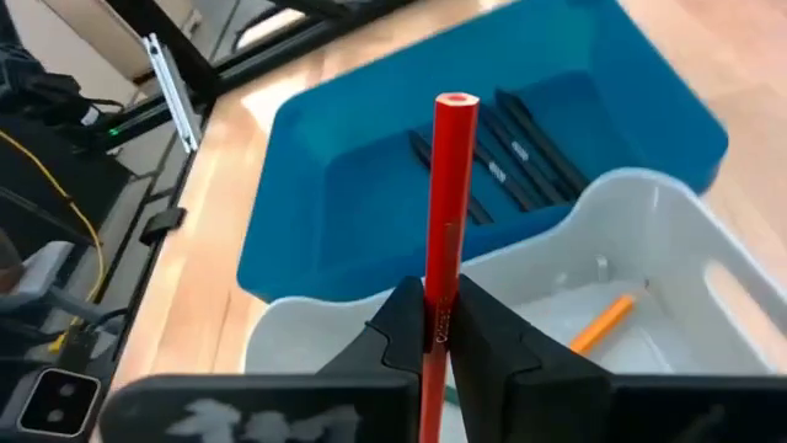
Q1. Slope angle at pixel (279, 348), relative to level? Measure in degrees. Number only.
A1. 80

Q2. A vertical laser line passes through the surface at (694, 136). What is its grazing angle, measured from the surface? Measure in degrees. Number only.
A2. 11

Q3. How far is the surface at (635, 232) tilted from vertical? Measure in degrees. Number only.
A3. 6

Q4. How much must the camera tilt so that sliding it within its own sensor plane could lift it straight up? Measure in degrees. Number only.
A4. 47

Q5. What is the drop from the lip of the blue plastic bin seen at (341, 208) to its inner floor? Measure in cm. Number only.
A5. 6

